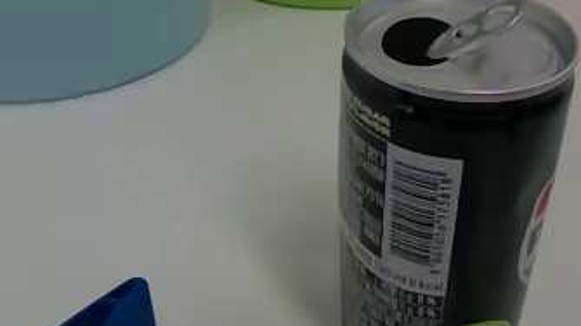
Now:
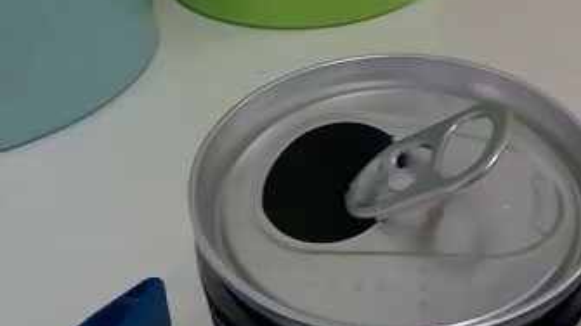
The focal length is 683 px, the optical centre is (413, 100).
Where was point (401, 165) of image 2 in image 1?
[458, 36]
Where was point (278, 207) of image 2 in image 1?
[390, 50]
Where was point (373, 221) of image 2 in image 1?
[446, 58]
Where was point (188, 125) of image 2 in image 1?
[244, 77]
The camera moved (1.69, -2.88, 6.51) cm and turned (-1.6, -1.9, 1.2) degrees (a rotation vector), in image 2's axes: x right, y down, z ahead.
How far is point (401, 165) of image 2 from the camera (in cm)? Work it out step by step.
Same point in image 1: (458, 36)
Lens distortion: small
With the camera's turn undone = (458, 36) rotated by (1.6, 1.9, -1.2) degrees = (479, 15)
Shift in y = 15 - 165 = -150 px
Pixels from centre = 15 - 100 = -85 px
Depth = (focal length * move down - pixels from centre * move ahead) / shift = (683 * (-2.88) - (-85) * 6.51) / (-150) = (-1967.04 - (-553.35)) / (-150) = -1413.69 / (-150) = 9.4 cm
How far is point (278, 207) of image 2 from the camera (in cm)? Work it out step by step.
Same point in image 1: (390, 50)
Lens distortion: small
With the camera's turn undone = (390, 50) rotated by (1.6, 1.9, -1.2) degrees = (411, 31)
Shift in y = 31 - 207 = -176 px
Pixels from centre = 31 - 100 = -69 px
Depth = (focal length * move down - pixels from centre * move ahead) / shift = (683 * (-2.88) - (-69) * 6.51) / (-176) = (-1967.04 - (-449.19)) / (-176) = -1517.85 / (-176) = 8.6 cm
